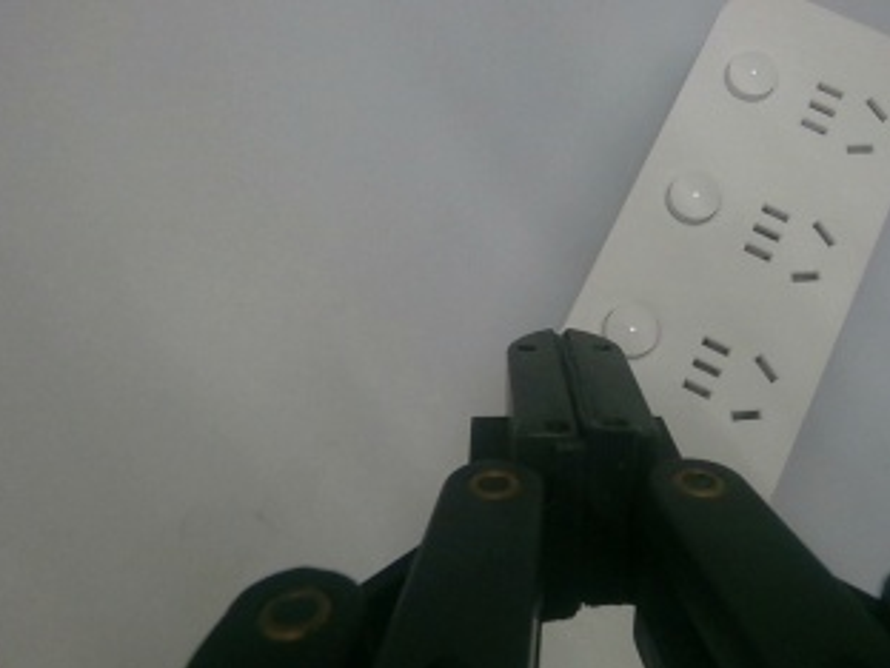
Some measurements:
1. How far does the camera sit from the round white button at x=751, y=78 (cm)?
17.9 centimetres
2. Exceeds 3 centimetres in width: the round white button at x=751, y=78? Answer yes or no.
no
